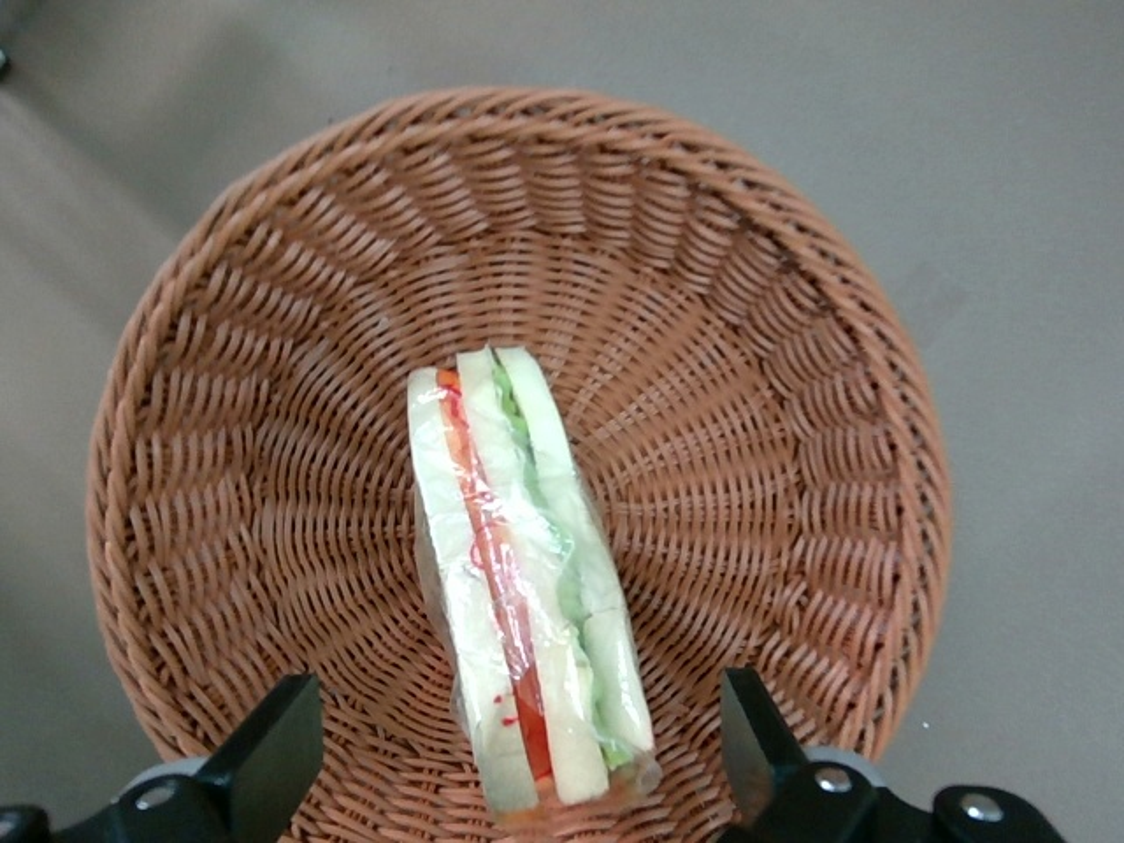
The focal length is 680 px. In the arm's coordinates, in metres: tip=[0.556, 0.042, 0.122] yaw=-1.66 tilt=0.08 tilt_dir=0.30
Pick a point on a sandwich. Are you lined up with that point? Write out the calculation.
Sandwich: pixel (522, 599)
Going straight down, the gripper lands at: (524, 618)
Offset right in the image: about -0.001 m
Offset up in the image: about 0.003 m
Image right, in the arm's axes = (cos(yaw), sin(yaw)) = (cos(-1.66), sin(-1.66)) = (-0.089, -0.996)
Image up, in the arm's axes = (-sin(yaw), cos(yaw)) = (0.996, -0.089)
Move = offset right * image right + offset up * image up = -0.001 * (-0.089, -0.996) + 0.003 * (0.996, -0.089) = (0.003, 0.001) m
Target = tip + move = (0.556, 0.042) + (0.003, 0.001) = (0.559, 0.043) m
Length of the move = sqrt(0.003^2 + 0.001^2) = 0.003 m
Lined up (within 0.02 m)? 0.003 < 0.02, so yes
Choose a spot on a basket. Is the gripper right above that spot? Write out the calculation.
Basket: pixel (230, 441)
Going straight down, the gripper lands at: (524, 618)
Offset right in the image: about -0.124 m
Offset up in the image: about 0.039 m
Image right, in the arm's axes = (cos(yaw), sin(yaw)) = (cos(-1.66), sin(-1.66)) = (-0.089, -0.996)
Image up, in the arm's axes = (-sin(yaw), cos(yaw)) = (0.996, -0.089)
Move = offset right * image right + offset up * image up = -0.124 * (-0.089, -0.996) + 0.039 * (0.996, -0.089) = (0.050, 0.120) m
Target = tip + move = (0.556, 0.042) + (0.050, 0.120) = (0.606, 0.162) m
Length of the move = sqrt(0.050^2 + 0.120^2) = 0.130 m
Lined up (within 0.02 m)? 0.130 >= 0.02, so no
